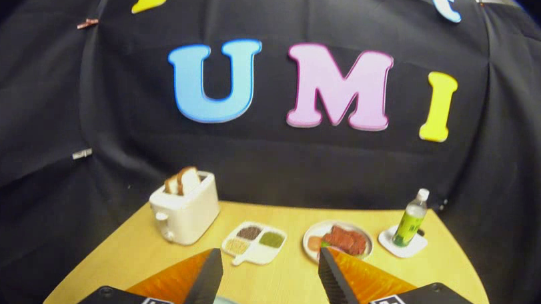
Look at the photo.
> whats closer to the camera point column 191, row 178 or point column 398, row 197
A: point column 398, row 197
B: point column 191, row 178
B
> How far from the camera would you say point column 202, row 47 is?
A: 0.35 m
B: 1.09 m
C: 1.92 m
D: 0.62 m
D
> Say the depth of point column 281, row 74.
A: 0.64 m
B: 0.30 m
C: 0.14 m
A
